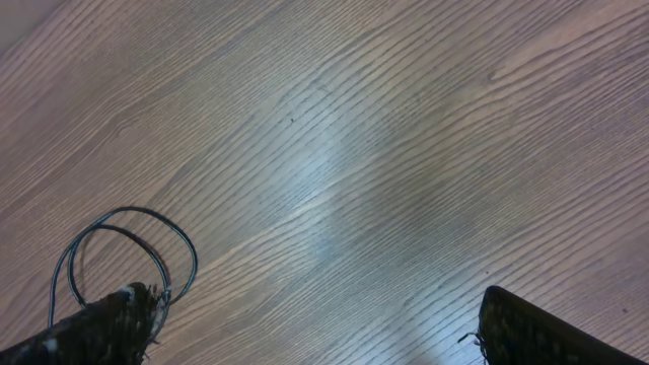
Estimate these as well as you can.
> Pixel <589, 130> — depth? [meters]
approximately 0.360 meters
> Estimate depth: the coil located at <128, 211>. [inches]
approximately 16.4 inches
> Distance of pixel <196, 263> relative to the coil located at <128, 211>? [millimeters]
approximately 110 millimeters
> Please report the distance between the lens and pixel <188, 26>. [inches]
approximately 15.5 inches
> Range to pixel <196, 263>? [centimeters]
approximately 41.1 centimeters
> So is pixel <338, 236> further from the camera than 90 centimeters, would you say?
no
